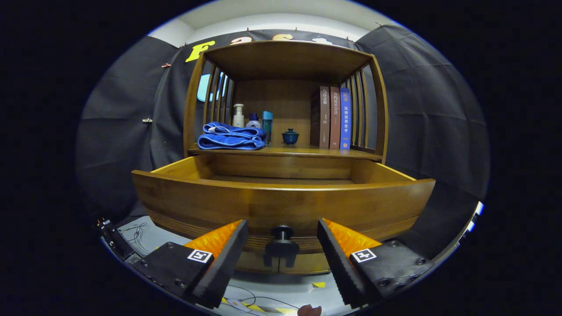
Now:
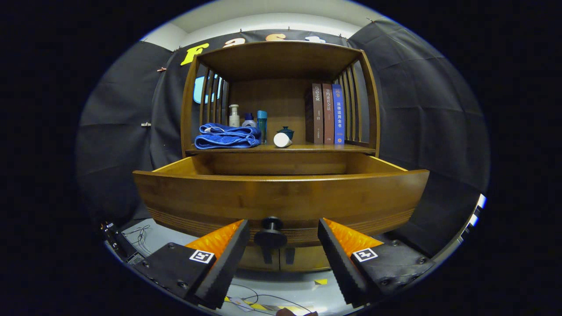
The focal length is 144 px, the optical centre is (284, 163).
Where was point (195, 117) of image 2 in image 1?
[199, 115]
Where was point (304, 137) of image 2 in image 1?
[309, 140]
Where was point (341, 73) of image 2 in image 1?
[349, 76]
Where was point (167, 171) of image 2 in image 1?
[167, 172]
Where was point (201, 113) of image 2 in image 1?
[205, 112]
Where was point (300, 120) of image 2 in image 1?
[306, 122]
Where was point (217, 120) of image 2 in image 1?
[221, 120]
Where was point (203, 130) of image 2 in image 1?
[206, 129]
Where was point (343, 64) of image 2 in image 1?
[352, 67]
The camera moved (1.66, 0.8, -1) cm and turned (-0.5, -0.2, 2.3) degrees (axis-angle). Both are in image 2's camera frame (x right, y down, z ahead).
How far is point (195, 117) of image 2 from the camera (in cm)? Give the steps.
In image 1: (199, 115)
Lens distortion: too large to triangulate
Depth by eye ≈ 87.7 cm
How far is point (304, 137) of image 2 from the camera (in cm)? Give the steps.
In image 1: (309, 140)
Lens distortion: small
Without the rotation = (309, 140) rotated by (0.5, 0.2, -2.3) degrees = (309, 138)
Shift in x = 309 - 304 = 5 px, too small to triangulate
Depth by eye ≈ 66.0 cm
